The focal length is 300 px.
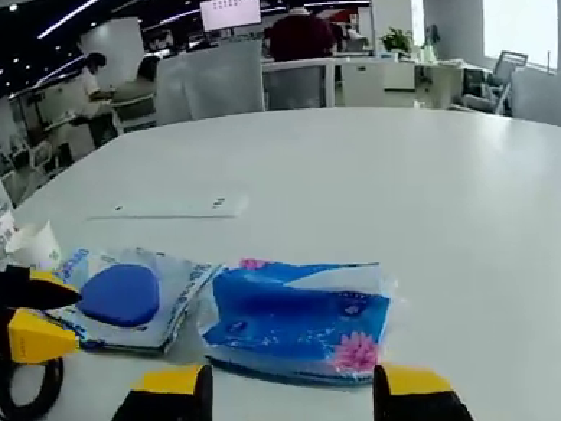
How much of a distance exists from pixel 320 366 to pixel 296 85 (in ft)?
4.112

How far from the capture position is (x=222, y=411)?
18.1 centimetres

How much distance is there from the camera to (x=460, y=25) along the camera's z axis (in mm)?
3137

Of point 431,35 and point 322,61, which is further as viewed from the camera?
point 431,35

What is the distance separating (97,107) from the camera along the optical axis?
2983 millimetres

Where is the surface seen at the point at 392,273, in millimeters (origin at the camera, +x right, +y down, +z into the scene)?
(112, 61, 283)

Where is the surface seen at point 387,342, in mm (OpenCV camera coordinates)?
(85, 104, 216)

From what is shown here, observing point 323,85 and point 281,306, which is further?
point 323,85

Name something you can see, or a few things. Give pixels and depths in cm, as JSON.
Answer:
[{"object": "tissue pack", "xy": [296, 317], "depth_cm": 21.3}]

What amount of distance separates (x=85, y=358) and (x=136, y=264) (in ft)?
0.410

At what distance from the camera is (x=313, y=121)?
79.9 cm

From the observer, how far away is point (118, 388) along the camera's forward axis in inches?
7.76

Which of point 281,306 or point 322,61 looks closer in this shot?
point 281,306

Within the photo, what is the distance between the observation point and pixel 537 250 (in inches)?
10.62

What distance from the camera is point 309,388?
19.2 centimetres

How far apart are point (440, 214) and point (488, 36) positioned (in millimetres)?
3857

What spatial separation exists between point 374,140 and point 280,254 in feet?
1.345

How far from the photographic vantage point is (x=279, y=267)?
0.241 m
